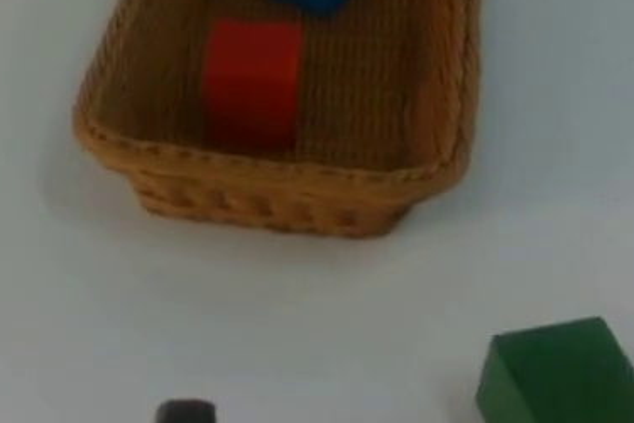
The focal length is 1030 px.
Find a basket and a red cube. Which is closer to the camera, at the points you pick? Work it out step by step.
Basket: at (389, 65), depth ≈ 61.6 cm
Red cube: at (251, 56), depth ≈ 54.4 cm
Compare the depths: 54.4 < 61.6
Closer to the camera: red cube
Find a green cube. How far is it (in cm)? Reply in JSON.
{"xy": [567, 410], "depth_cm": 41.1}
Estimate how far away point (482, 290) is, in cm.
51.2
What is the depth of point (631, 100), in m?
0.600
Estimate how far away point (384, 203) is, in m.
0.474
